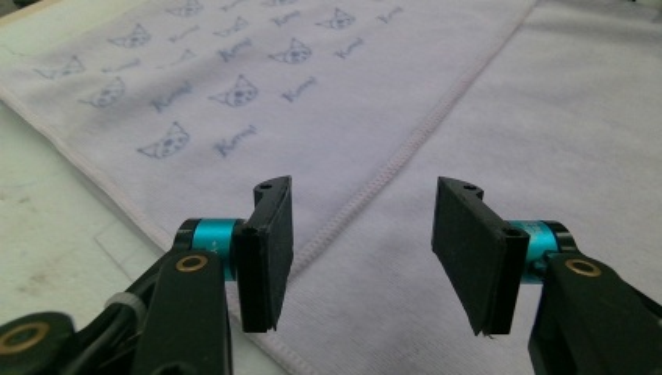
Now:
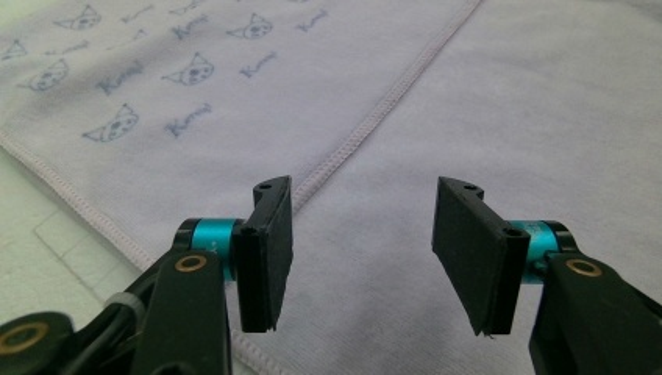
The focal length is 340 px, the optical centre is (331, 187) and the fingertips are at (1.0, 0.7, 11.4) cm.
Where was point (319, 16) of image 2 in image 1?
[355, 44]
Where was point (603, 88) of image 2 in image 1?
[628, 127]
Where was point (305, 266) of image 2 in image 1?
[345, 286]
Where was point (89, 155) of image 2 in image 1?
[145, 170]
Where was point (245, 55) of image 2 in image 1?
[287, 79]
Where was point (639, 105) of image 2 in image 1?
out of view
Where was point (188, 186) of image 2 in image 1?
[236, 205]
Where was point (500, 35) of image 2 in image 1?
[529, 70]
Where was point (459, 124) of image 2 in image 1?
[489, 156]
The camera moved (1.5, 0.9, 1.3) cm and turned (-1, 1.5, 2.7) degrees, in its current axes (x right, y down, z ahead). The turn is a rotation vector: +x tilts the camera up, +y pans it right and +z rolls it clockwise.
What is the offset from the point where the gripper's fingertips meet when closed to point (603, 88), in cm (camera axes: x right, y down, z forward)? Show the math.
Same point in image 1: (628, 127)
Lens distortion: small
Without the rotation = (628, 127) rotated by (1, -1.5, -2.7) degrees = (610, 109)
Disparity in y = 109 - 88 = 21 px
Pixels from centre = 109 - 187 = -78 px
Depth = (focal length × move down - pixels from centre × move ahead) / disparity = (340 × 0.9 - (-78) × 1.3) / 21 = (306 - (-101.4)) / 21 = 407.4 / 21 = 19.4 cm
Right of the camera ≈ 15.7 cm
Down from the camera ≈ -5.7 cm
From the fingertips = (right, down, depth) - fingertips = (15.7, -5.7, 19.4) - (1.0, 0.7, 11.4) = (14.7, -6.4, 8.0) cm
Is that point where the fingertips would close? no
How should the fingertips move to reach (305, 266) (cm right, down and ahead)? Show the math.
Same point in image 1: (345, 286)
Lens distortion: small
Without the rotation = (345, 286) rotated by (1, -1.5, -2.7) degrees = (341, 279)
Disparity in x = 341 - 305 = 36 px
Pixels from centre = 341 - 331 = 10 px
Depth = (focal length × move right - pixels from centre × move ahead) / disparity = (340 × 1.5 - 10 × 1.3) / 36 = (510 - 13) / 36 = 497 / 36 = 13.8 cm
Right of the camera = (x - centre x) × depth / focal length = (305 - 331) × 13.8 / 340 = -1.1 cm
Down from the camera = (y - centre y) × depth / focal length = (266 - 187) × 13.8 / 340 = 3.2 cm
From the fingertips = (right, down, depth) - fingertips = (-1.1, 3.2, 13.8) - (1.0, 0.7, 11.4) = (-2.1, 2.5, 2.4) cm
Is that point where the fingertips would close? no
